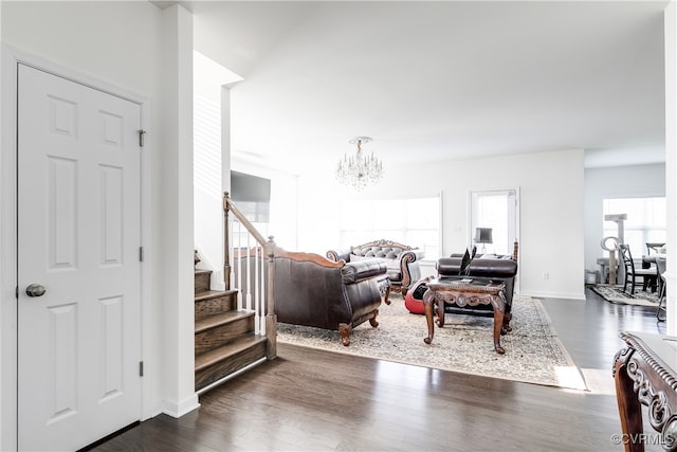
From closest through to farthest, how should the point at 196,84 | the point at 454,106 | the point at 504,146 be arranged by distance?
the point at 196,84 → the point at 454,106 → the point at 504,146

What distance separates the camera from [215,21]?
2545 mm

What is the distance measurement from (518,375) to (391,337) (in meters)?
1.39

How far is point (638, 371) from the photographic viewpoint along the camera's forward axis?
55.6 inches

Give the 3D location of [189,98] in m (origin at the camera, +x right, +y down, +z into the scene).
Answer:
(-1.02, -0.87, 2.42)

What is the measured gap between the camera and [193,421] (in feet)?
7.27

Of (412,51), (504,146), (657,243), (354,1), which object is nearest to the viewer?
(354,1)

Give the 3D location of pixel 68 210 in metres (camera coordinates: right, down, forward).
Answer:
(-1.45, -0.08, 1.90)

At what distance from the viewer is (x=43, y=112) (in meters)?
1.80

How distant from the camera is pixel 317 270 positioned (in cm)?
378

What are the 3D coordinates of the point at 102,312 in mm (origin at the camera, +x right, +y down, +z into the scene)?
(-1368, 502, 2053)

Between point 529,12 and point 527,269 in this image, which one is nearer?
point 529,12

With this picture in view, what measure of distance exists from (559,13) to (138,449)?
12.3ft

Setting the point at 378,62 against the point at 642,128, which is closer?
the point at 378,62

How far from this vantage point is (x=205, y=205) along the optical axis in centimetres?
362

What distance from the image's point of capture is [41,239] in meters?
1.79

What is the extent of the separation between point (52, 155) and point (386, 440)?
7.76 feet

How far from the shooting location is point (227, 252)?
3.53 m

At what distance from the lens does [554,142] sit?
19.4 feet

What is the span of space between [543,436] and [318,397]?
4.61ft

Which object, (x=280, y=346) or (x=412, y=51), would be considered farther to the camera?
(x=280, y=346)

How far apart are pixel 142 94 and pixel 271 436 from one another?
2.24 m

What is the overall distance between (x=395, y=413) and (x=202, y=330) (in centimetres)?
156
